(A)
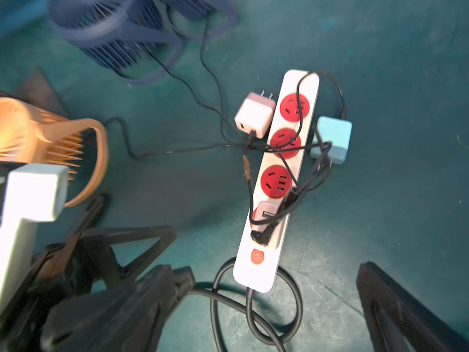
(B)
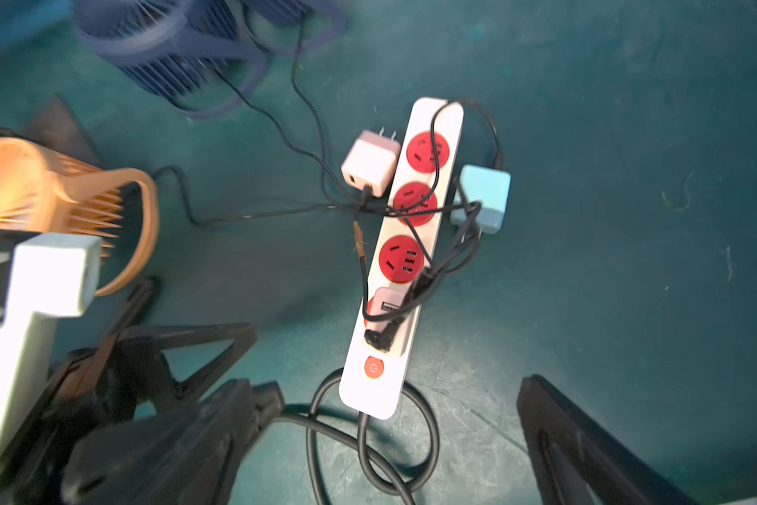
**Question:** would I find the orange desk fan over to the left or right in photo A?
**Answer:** left

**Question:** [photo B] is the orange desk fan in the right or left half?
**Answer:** left

